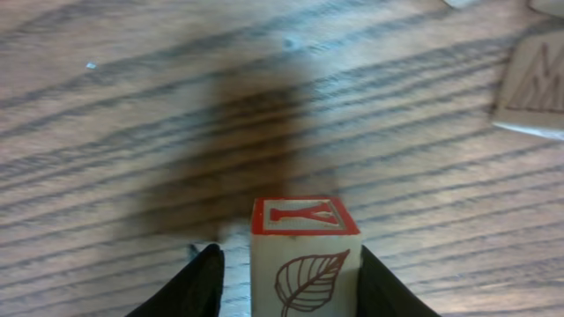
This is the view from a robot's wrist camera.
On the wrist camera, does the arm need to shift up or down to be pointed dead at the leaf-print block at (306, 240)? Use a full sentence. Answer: In the wrist camera image, pointing straight at the leaf-print block at (306, 240) requires the gripper to move up.
